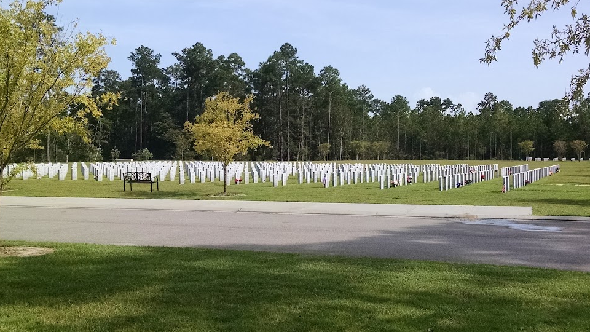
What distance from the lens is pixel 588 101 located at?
821 cm

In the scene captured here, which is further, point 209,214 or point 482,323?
point 209,214

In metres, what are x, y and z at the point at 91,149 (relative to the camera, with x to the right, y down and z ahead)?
(-29.20, -2.42, 75.70)

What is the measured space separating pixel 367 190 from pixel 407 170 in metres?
17.1

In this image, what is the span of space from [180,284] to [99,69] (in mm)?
5438

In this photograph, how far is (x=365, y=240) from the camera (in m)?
10.9

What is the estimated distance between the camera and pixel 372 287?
6.40 metres

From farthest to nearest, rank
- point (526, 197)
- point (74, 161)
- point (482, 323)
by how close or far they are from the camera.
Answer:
1. point (74, 161)
2. point (526, 197)
3. point (482, 323)

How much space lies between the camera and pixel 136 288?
637 centimetres

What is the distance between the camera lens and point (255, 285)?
646 centimetres

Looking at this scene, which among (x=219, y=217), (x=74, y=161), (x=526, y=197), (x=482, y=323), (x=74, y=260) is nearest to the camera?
(x=482, y=323)

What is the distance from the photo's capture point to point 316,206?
1752cm

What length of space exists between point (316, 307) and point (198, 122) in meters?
19.4

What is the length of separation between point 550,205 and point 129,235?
13.5 metres

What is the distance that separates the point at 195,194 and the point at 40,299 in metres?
17.1

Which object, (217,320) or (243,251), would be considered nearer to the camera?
(217,320)

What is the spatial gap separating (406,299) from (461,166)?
40.9 m

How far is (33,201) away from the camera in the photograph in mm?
19602

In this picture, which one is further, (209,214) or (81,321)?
(209,214)

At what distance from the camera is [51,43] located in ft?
33.3

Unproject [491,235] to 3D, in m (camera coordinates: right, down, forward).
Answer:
(4.25, 1.51, 11.47)

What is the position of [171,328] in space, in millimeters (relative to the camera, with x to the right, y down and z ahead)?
(-1155, 1516, 4933)

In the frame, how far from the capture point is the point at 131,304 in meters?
5.70
